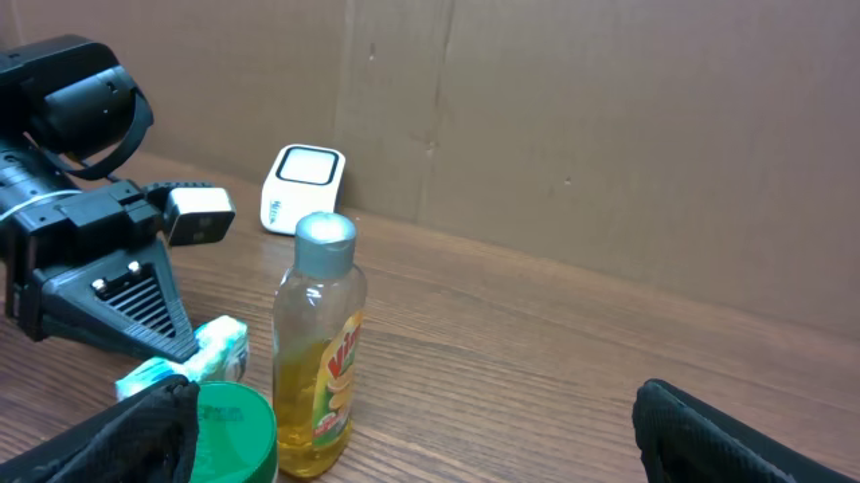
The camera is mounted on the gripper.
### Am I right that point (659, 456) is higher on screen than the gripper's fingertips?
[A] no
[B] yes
[A]

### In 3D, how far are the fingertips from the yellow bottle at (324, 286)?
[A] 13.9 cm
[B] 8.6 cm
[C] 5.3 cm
[A]

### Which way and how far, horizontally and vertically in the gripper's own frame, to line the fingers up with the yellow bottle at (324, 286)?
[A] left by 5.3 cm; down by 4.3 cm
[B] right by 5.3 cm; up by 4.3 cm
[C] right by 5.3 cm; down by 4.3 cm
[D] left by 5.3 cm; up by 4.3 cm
[A]

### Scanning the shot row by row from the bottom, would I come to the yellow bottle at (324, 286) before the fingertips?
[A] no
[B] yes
[A]

